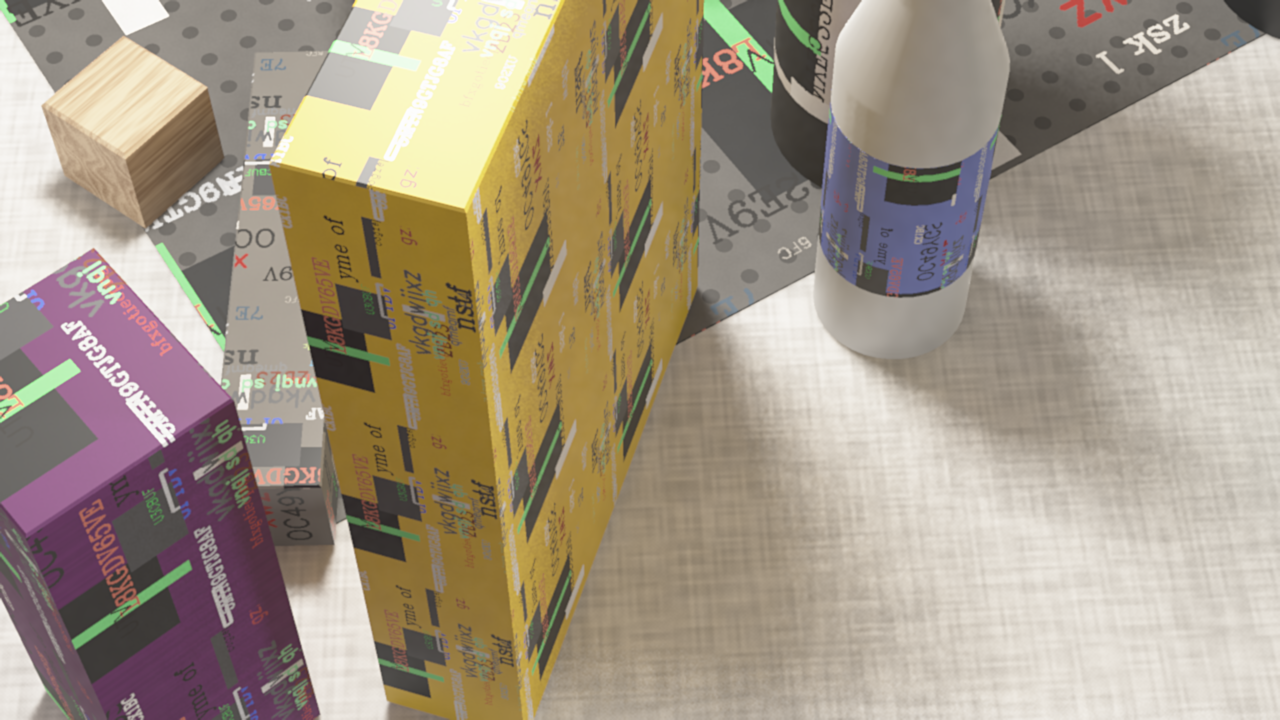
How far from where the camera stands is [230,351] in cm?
83.1

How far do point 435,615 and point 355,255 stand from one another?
0.614ft

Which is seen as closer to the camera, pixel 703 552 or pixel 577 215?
pixel 577 215

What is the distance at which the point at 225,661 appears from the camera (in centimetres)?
72.3

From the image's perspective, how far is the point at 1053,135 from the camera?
3.088 feet

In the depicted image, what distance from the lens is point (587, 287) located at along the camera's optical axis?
0.699 metres

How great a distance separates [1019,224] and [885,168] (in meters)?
0.146

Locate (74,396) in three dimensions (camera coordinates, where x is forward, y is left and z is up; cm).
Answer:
(63.2, 15.7, -1.0)

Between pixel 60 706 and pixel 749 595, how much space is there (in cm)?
24.5

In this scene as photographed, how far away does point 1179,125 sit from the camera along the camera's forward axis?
0.945 m

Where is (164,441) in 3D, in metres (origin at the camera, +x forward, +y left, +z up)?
(0.623, 0.130, -0.022)

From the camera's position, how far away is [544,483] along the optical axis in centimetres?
71.0

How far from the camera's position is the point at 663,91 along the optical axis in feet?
2.418

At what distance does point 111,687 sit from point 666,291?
0.256 metres

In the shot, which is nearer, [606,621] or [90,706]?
[90,706]

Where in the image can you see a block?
(134, 131)

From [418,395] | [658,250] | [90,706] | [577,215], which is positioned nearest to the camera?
[418,395]

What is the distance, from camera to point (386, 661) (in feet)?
2.519
